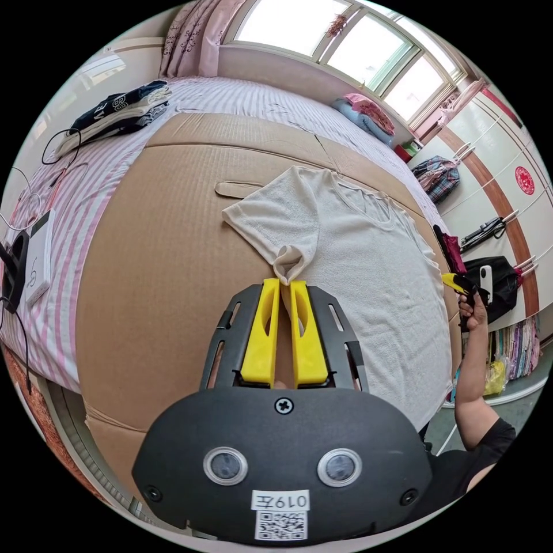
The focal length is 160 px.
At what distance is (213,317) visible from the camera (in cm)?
19.6

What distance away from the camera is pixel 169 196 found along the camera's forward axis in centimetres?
23.0

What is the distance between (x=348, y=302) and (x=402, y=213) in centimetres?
55.2

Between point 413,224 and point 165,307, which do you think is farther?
point 413,224

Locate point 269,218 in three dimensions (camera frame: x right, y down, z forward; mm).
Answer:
(-17, -111, 277)

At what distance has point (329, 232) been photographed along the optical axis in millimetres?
310

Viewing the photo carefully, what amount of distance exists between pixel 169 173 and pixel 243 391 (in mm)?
393

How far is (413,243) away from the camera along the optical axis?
474 millimetres

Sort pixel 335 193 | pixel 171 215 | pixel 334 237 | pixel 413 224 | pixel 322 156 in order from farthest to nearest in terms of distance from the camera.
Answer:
pixel 413 224, pixel 322 156, pixel 335 193, pixel 334 237, pixel 171 215

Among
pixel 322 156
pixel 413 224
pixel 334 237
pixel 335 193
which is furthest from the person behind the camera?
pixel 413 224

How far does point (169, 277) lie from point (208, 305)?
6.8 centimetres

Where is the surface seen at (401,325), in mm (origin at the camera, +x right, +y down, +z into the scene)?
(278, 103, 303)

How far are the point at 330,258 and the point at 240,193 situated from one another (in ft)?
0.685

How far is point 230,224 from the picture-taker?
0.809 feet

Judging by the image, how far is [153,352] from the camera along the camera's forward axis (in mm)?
154

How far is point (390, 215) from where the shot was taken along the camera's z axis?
46.3cm

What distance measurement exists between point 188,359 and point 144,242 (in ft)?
0.597

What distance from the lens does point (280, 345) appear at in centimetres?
21.1

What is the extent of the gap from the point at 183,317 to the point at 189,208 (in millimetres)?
180

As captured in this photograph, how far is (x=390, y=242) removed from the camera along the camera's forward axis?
1.300 feet

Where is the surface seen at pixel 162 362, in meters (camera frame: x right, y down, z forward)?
(-0.145, 0.101, 0.154)

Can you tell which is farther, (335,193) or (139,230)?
(335,193)
